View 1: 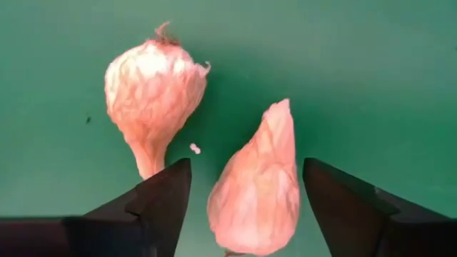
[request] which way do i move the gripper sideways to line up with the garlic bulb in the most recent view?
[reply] left
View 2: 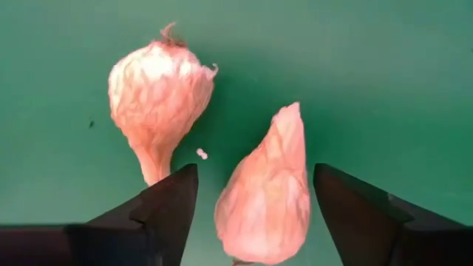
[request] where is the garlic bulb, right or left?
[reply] left
